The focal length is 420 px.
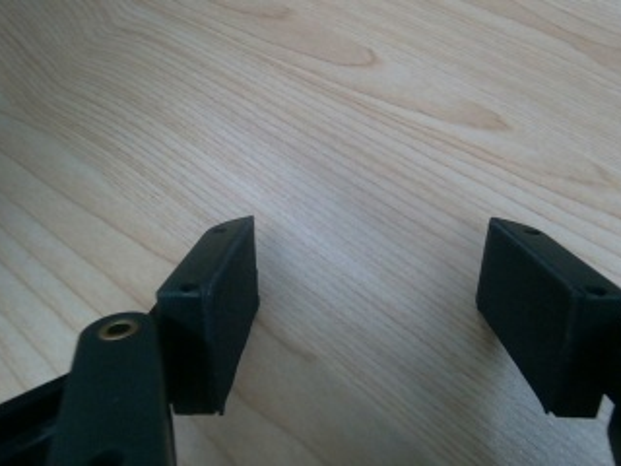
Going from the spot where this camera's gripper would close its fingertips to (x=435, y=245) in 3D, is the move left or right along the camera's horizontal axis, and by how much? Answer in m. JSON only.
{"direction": "right", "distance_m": 0.021}

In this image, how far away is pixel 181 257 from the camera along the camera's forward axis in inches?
4.56

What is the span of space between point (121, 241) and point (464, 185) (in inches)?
3.92

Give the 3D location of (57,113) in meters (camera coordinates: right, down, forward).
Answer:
(-0.084, -0.040, 0.143)

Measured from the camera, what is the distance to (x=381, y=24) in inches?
6.26

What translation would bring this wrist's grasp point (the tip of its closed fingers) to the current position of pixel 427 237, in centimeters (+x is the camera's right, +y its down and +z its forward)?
(1.9, -0.7, 0.3)

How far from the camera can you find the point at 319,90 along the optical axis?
0.471 feet

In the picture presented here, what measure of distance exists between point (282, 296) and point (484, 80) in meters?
0.10

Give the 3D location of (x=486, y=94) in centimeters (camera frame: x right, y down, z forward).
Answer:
(5.9, -4.7, 14.0)

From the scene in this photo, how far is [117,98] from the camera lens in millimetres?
146

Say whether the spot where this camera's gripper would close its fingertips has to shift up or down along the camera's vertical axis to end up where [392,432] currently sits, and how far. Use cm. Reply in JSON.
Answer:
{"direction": "down", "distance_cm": 3.6}

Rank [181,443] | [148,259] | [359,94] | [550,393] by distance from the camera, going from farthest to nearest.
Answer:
[359,94]
[148,259]
[181,443]
[550,393]

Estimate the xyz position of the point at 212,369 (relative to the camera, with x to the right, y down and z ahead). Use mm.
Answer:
(-16, 22, 68)

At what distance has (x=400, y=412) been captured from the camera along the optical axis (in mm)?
95

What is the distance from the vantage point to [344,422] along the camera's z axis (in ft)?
0.31

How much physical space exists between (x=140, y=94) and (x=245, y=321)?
99 millimetres

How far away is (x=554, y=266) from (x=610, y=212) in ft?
0.21

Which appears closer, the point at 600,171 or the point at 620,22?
the point at 600,171

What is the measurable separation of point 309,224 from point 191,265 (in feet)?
0.16

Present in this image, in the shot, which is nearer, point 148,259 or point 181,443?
point 181,443

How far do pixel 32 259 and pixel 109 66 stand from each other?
0.249ft

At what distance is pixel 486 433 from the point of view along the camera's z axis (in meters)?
0.09

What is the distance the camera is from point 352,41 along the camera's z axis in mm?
155

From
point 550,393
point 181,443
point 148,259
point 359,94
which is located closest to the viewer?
point 550,393

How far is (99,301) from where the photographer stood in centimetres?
11.1

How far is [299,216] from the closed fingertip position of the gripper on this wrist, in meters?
0.02

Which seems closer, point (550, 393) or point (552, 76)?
point (550, 393)
